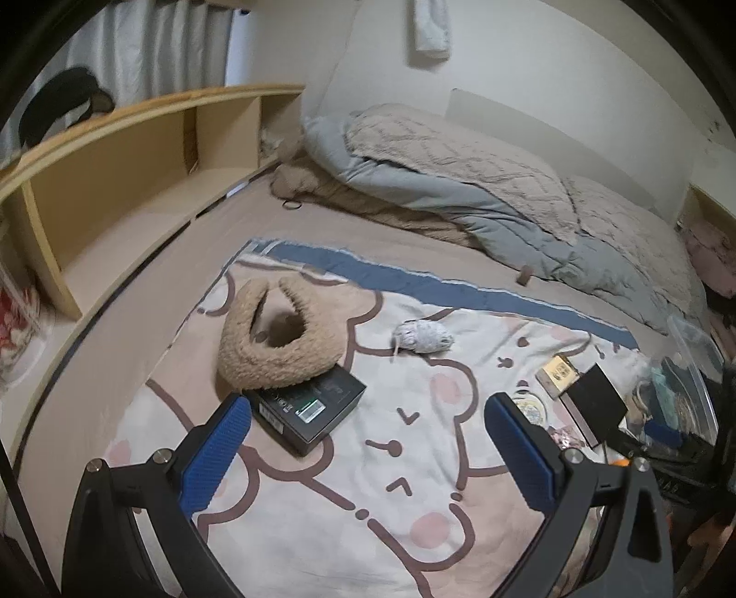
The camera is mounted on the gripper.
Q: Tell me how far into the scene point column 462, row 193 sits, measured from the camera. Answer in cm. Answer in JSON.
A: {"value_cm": 60.4}
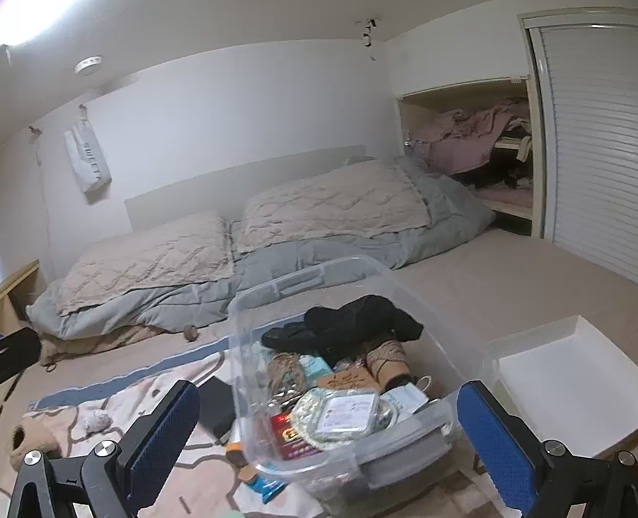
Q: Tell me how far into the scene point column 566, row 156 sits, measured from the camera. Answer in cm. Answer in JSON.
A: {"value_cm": 71.3}
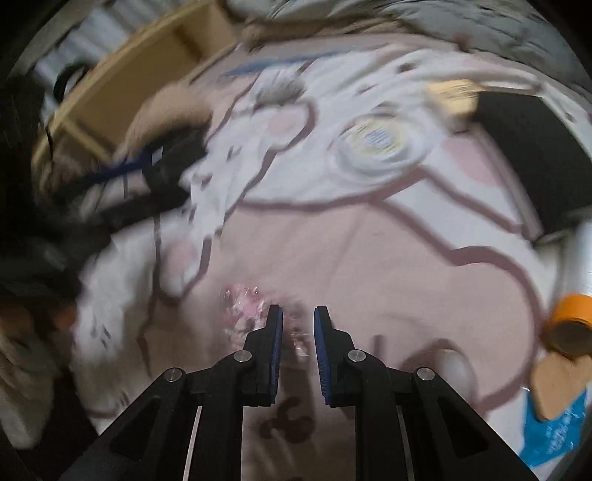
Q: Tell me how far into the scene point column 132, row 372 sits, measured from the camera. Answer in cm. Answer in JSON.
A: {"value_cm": 16.2}
